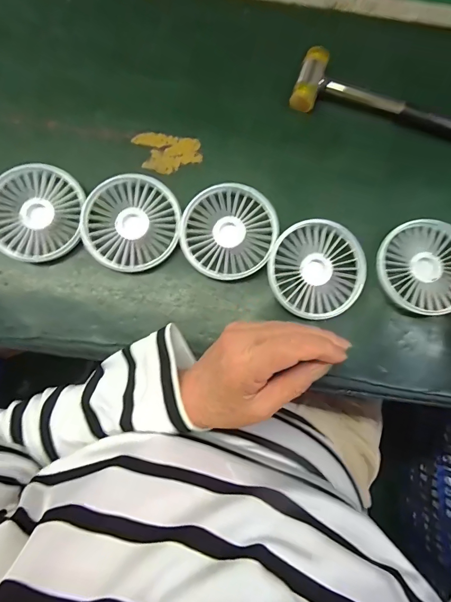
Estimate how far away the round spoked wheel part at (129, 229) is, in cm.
33.3
